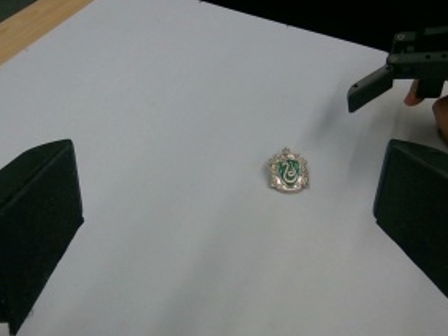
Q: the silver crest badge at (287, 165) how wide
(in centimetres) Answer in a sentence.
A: The silver crest badge at (287, 165) is roughly 3.1 centimetres across.
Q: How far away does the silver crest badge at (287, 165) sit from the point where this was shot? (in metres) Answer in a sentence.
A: The camera is separated from the silver crest badge at (287, 165) by 0.291 metres.
